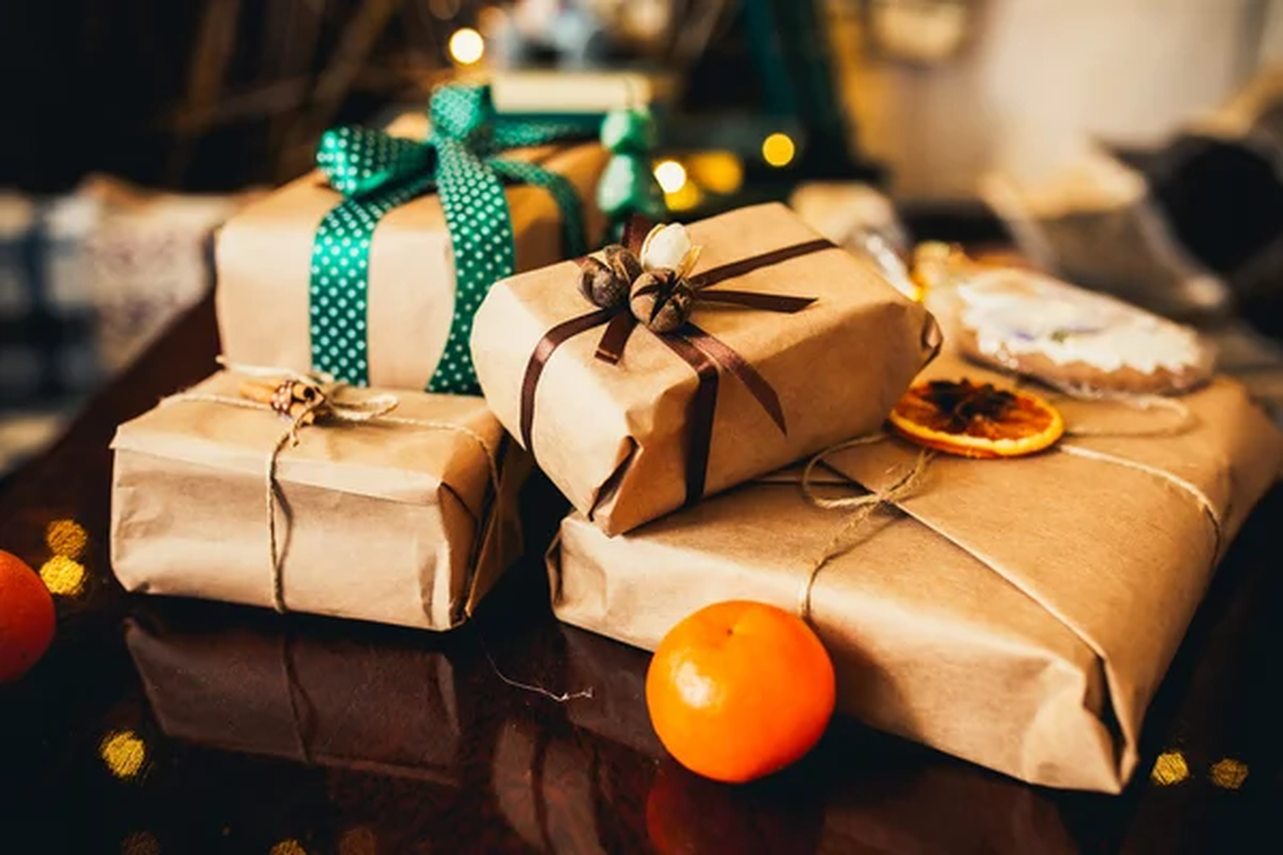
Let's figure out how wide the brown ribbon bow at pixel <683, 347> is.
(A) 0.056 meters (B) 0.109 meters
B
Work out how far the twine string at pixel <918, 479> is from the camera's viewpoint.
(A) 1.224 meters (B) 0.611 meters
B
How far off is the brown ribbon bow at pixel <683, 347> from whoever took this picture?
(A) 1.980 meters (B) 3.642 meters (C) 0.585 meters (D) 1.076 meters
C
